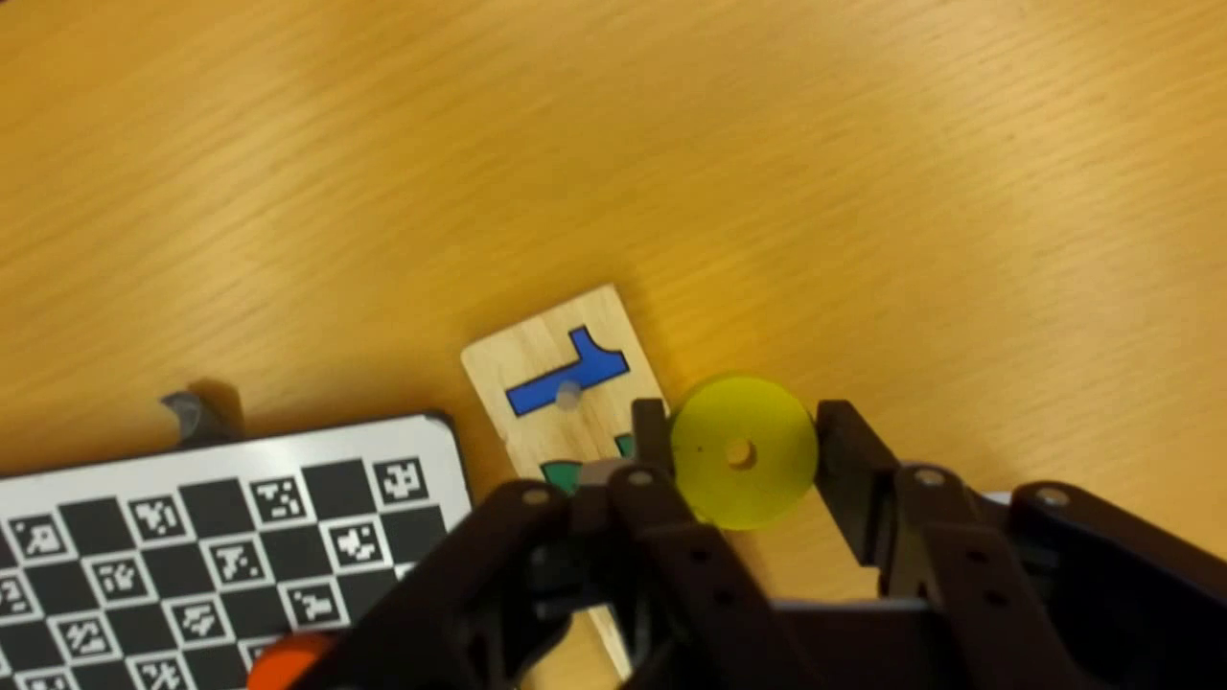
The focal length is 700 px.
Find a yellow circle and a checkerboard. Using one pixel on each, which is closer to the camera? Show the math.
Yellow circle: at (743, 434), depth ≈ 16.8 cm
Checkerboard: at (189, 552), depth ≈ 22.9 cm
Comparison: 16.8 < 22.9
Answer: yellow circle
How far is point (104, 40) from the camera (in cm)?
21.0
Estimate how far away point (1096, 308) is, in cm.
22.7
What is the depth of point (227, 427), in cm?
23.6
